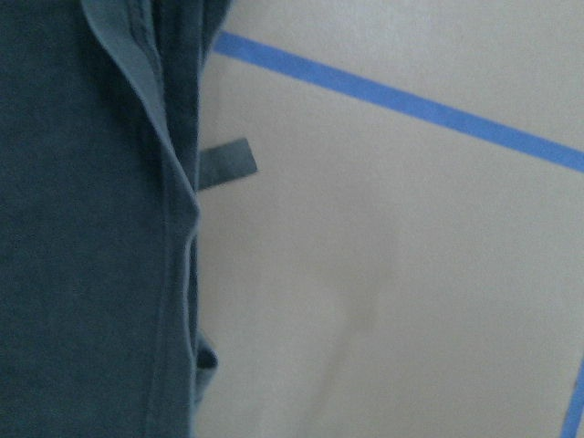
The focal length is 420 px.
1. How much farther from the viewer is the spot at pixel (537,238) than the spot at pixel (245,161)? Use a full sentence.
In this image, the spot at pixel (537,238) is behind the spot at pixel (245,161) by roughly 3.0 cm.
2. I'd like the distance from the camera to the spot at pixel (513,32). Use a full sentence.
In camera coordinates, the spot at pixel (513,32) has a depth of 20.6 cm.
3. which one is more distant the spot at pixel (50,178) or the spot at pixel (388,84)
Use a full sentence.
Between the spot at pixel (50,178) and the spot at pixel (388,84), the one lying at greater depth is the spot at pixel (388,84).
